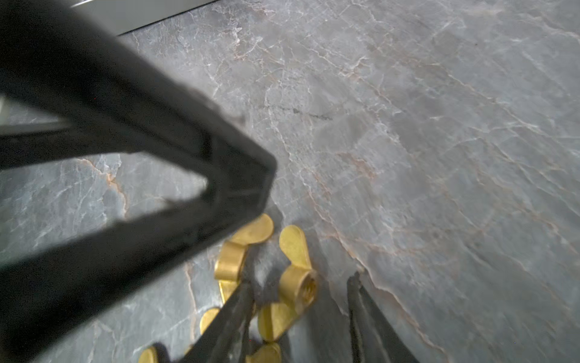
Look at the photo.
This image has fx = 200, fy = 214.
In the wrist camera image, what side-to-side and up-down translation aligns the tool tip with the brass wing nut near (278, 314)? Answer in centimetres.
left 0.7, down 0.8

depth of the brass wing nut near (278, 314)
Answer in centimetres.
9.5

